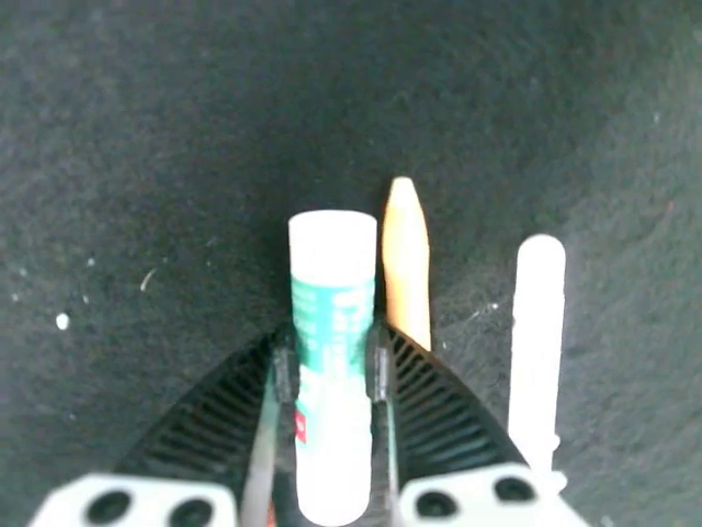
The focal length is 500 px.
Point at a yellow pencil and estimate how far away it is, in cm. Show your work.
Pixel: (406, 238)
Endpoints: (383, 263), (428, 263)
Size in pixels = 428 - 383 = 45 px
Actual size ≈ 1.2 cm
Distance = focal length · actual size / size in pixels = 500 · 1.2 / 45 = 13.3 cm
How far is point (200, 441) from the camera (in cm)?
8.9
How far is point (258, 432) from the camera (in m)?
0.093
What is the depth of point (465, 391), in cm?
10.3
